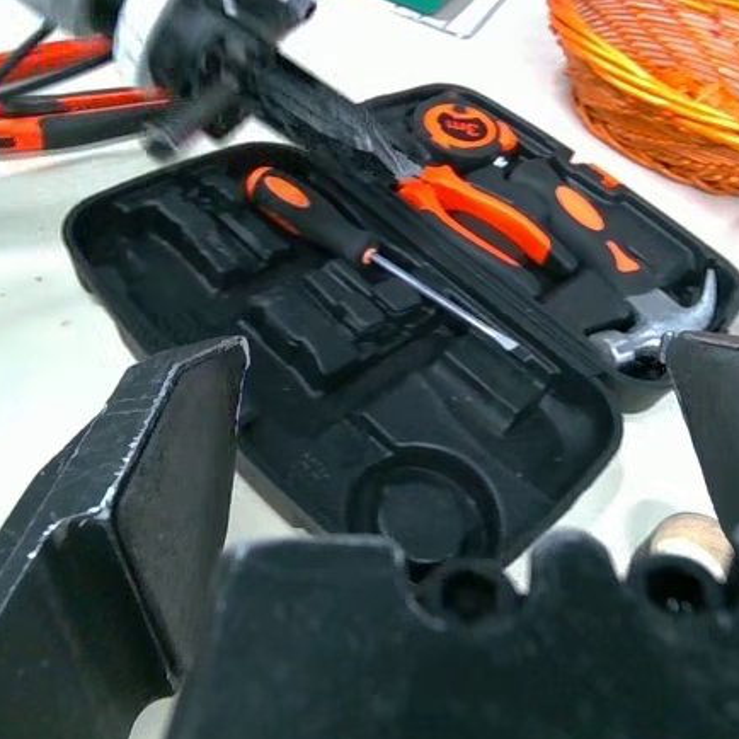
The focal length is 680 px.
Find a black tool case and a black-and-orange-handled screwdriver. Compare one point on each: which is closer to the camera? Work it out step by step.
Black tool case: at (390, 421), depth: about 26.2 cm
Black-and-orange-handled screwdriver: at (280, 196), depth: about 32.8 cm
Depths: 26.2 < 32.8
Closer to the camera: black tool case
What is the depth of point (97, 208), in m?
0.293
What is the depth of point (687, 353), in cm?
10.1
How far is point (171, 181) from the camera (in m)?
0.319
